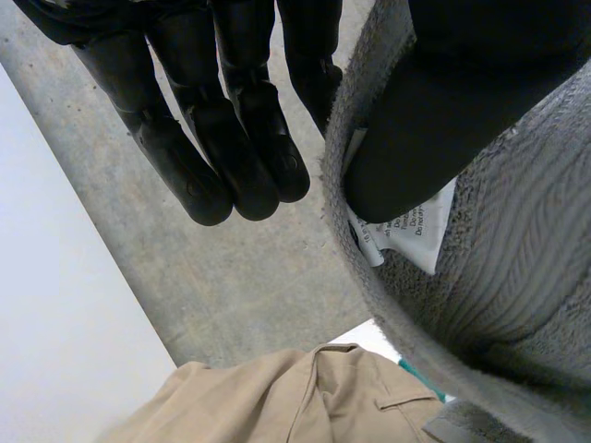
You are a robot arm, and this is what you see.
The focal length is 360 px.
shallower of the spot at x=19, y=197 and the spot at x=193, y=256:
spot at x=19, y=197
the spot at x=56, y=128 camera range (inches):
23.0
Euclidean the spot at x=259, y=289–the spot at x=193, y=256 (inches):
4.8
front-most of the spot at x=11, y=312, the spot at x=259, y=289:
spot at x=11, y=312
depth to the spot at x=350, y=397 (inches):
12.9
